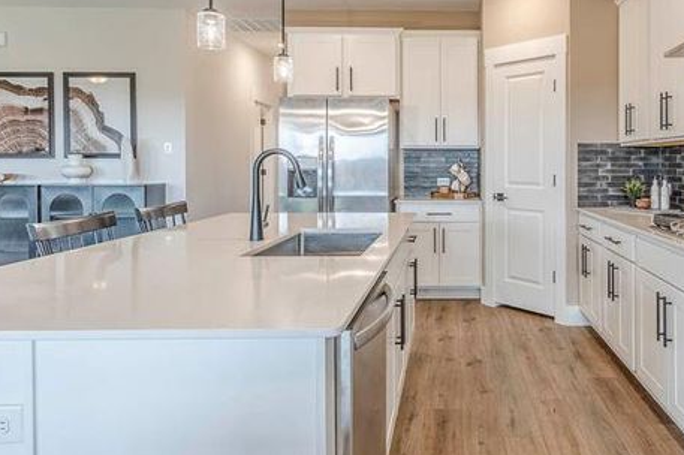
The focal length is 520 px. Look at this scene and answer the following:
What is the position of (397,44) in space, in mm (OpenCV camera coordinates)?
(540, -1744, 4755)

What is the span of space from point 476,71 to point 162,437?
13.6ft

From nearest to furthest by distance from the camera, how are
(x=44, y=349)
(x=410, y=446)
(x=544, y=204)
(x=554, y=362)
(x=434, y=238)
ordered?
(x=44, y=349)
(x=410, y=446)
(x=554, y=362)
(x=544, y=204)
(x=434, y=238)

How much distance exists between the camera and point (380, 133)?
473cm

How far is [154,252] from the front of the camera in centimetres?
217

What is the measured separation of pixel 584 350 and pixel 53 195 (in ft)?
16.2

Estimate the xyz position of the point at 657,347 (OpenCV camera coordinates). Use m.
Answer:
(1.47, 0.57, 2.24)

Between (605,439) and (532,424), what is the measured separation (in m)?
0.33

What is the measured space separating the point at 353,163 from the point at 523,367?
2.47m

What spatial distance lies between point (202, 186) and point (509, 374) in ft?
14.1

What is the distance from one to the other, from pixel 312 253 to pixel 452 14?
3.51 metres

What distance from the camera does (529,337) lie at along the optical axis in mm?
3551

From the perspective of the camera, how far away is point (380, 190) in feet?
15.6

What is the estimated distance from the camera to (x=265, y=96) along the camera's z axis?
332 inches

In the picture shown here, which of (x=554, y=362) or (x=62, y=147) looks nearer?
(x=554, y=362)

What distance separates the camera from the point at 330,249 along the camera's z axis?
104 inches

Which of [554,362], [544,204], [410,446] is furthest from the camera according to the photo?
[544,204]

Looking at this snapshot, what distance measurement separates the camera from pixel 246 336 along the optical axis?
118 cm

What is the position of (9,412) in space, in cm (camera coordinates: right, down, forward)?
(-65, 36, 133)

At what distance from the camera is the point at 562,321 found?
3.75 metres

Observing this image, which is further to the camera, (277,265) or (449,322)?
(449,322)

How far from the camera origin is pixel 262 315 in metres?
1.24
